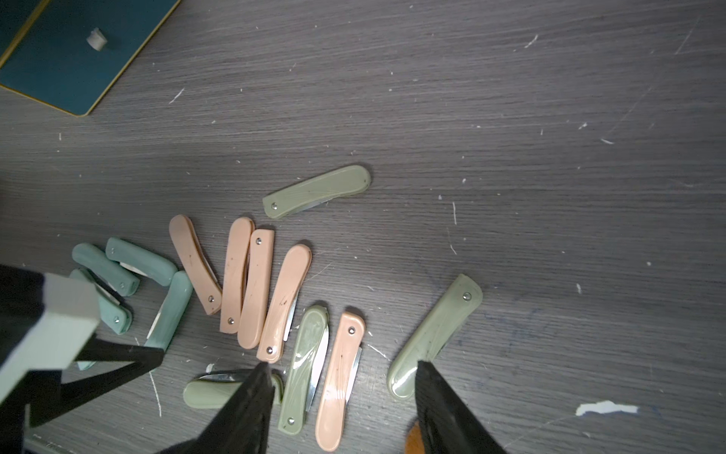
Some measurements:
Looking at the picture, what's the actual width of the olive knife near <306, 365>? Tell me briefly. The olive knife near <306, 365> has a width of 2.8 centimeters.
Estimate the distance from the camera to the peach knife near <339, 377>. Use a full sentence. From the lens, the peach knife near <339, 377> is about 20.3 centimeters away.
